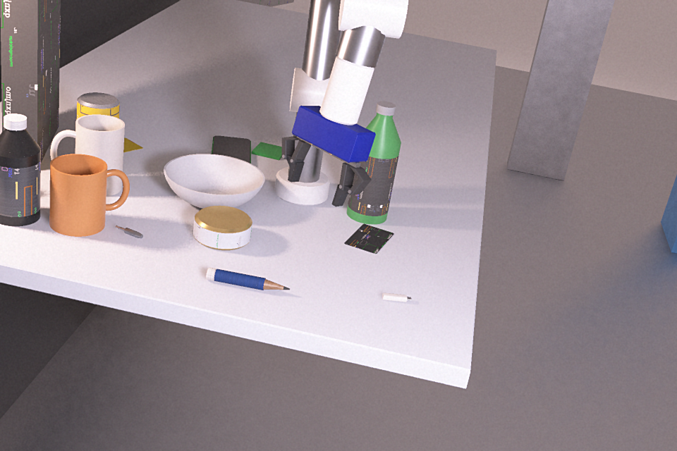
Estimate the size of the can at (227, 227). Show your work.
Physical size ≈ 8.2 cm
Edge pixels: (194, 225), (251, 230)
Size in pixels = √((251 - 194)² + (230 - 225)²) = 57 px
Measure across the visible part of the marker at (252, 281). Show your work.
Physical size ≈ 11.3 cm
Edge pixels: (207, 273), (289, 289)
Size in pixels = √((289 - 207)² + (289 - 273)²) = 84 px
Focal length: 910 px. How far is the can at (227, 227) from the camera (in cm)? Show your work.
Distance from the camera = focal length × physical size / size in pixels = 910 × 8.2 / 57 = 130.9 cm
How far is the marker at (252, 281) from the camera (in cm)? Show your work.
Distance from the camera = focal length × physical size / size in pixels = 910 × 11.3 / 84 = 122.4 cm
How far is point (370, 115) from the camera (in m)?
1.96
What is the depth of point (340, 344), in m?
1.15
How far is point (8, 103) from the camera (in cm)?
140.6
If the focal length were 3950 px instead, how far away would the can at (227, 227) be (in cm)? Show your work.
Distance from the camera = focal length × physical size / size in pixels = 3950 × 8.2 / 57 = 568.2 cm
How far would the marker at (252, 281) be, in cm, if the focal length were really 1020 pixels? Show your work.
Distance from the camera = focal length × physical size / size in pixels = 1020 × 11.3 / 84 = 137.2 cm
